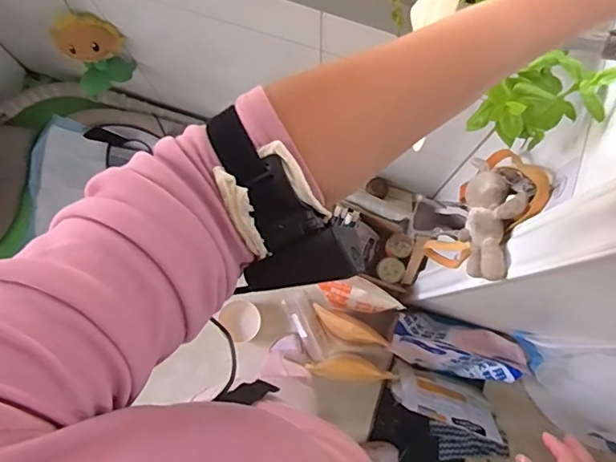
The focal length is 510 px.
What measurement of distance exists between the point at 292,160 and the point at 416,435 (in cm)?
118.4

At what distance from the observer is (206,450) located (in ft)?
0.826

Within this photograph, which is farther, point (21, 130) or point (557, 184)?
point (21, 130)

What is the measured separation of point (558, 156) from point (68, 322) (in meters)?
0.538

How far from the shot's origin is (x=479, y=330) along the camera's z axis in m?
1.239

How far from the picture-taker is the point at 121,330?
23.4cm

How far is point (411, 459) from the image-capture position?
4.219ft

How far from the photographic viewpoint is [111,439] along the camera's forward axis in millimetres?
216

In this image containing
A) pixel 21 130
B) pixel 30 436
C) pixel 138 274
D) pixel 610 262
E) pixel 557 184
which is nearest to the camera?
pixel 30 436

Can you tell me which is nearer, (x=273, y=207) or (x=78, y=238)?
(x=78, y=238)

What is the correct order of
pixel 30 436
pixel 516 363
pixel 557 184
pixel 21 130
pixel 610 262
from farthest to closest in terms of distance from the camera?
pixel 21 130
pixel 516 363
pixel 610 262
pixel 557 184
pixel 30 436

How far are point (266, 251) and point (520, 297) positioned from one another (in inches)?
37.73

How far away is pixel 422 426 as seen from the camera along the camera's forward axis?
1290 mm

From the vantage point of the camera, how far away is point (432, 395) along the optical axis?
3.864 ft

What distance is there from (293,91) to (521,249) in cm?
38.3

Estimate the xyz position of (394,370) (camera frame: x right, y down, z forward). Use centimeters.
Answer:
(21.8, 35.2, 130.0)

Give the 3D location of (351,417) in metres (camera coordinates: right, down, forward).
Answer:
(0.109, 0.466, 1.284)

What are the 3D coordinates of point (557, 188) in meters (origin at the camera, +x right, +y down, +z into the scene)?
(0.264, -0.045, 0.544)

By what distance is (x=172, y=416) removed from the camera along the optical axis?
10.19 inches

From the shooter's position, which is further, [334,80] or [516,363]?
[516,363]

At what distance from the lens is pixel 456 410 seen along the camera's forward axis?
3.752ft

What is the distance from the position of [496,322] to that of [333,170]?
100.2 centimetres

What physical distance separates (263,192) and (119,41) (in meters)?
0.939
